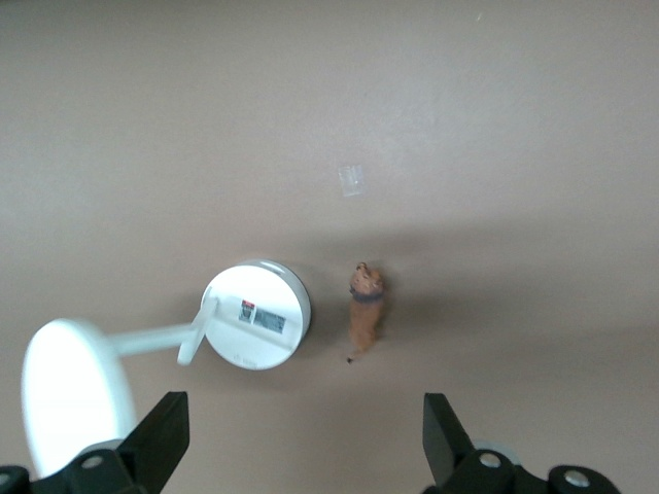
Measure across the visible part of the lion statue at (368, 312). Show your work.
Real span: about 3.4 cm
Edges: (350, 312), (384, 312)
Span in pixels = 384 - 350 = 34 px
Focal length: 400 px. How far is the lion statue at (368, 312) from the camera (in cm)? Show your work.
Depth = focal length * real span / span in pixels = 400 * 3.4 / 34 = 40.0 cm
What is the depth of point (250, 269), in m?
0.419
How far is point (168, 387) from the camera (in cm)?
50.4
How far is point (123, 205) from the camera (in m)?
0.468
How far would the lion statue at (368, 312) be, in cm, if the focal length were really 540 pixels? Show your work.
Depth = focal length * real span / span in pixels = 540 * 3.4 / 34 = 54.0 cm
